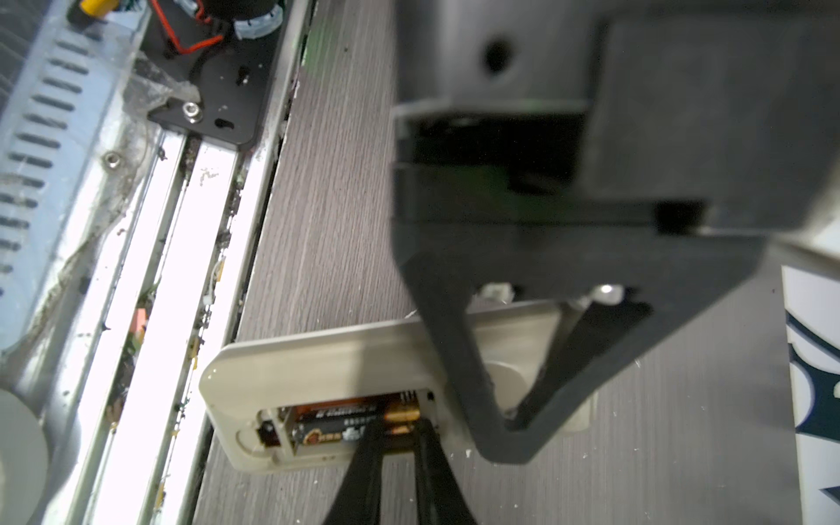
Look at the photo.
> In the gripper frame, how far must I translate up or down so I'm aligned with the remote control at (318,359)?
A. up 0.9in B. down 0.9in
A
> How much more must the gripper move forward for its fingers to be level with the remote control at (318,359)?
0.3in
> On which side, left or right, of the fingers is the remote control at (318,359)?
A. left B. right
A
